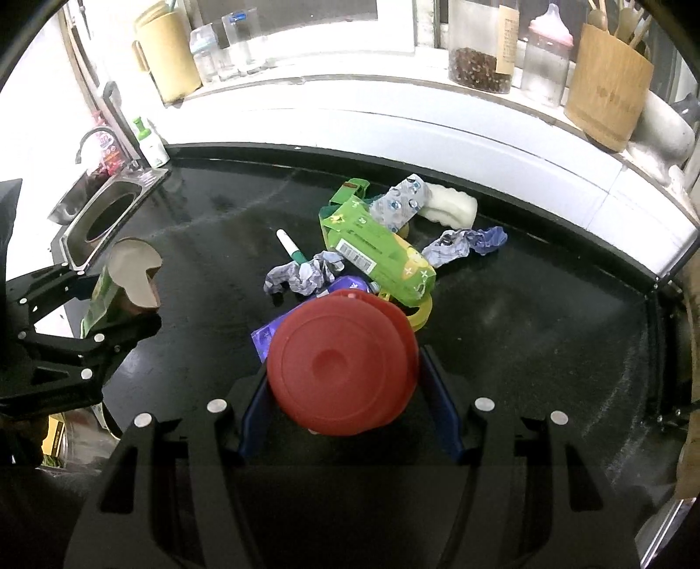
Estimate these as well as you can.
(1) Where along the depth axis is pixel (368, 324), counting from the camera in inches? Digits only.
Solution: 4
(2) Nearer to camera: pixel (323, 134), or pixel (324, 281)?
Solution: pixel (324, 281)
(3) How far into the scene is pixel (301, 65), counting from the camera in inches? Digits only.
Solution: 13
(4) From the camera's point of view, how much farther is pixel (267, 317) than pixel (482, 366) in inches? Digits only.
Solution: 2
(5) I'm checking: pixel (521, 430) further than 1 inch from the camera?
Solution: Yes
(6) Pixel (301, 65) to pixel (324, 281), how far in inches? Digits only.
Solution: 15
(7) distance pixel (323, 134) and pixel (368, 324)
(in inches) Digits only.
Solution: 15
